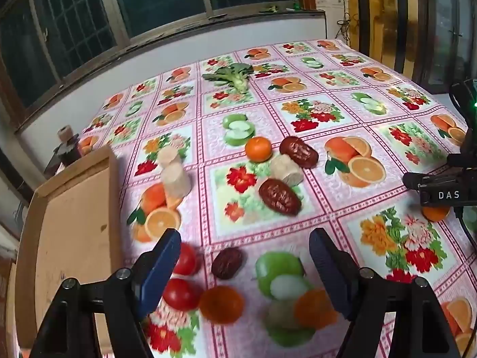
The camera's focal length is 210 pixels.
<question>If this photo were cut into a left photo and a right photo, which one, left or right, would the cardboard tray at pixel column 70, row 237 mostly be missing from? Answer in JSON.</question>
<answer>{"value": "right"}</answer>
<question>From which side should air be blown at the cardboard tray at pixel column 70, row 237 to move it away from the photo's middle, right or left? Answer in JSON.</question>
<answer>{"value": "right"}</answer>
